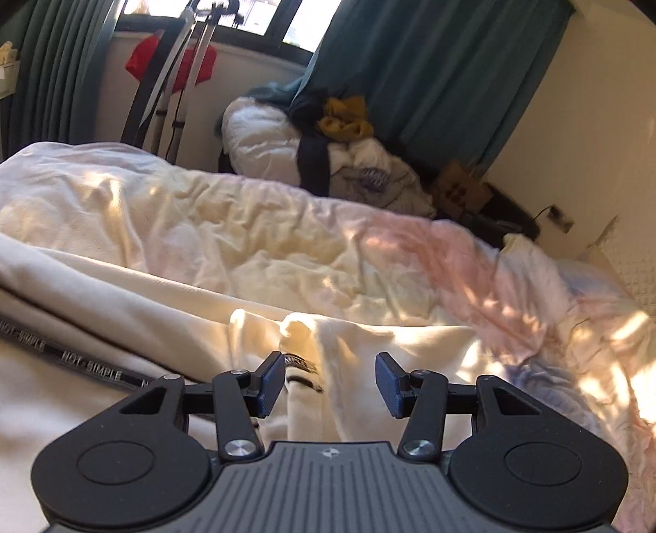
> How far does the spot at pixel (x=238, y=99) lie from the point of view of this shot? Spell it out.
thirty-eight inches
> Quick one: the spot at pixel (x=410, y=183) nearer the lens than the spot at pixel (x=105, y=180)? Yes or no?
no
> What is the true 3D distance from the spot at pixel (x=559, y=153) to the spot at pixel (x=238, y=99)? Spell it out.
sixty-seven inches
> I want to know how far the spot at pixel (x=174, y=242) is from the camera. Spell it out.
eleven inches
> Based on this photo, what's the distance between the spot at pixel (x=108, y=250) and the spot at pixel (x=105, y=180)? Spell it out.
five inches
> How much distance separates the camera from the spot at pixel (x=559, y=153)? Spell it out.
fifty-one inches
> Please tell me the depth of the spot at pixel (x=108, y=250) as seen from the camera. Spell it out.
nine inches
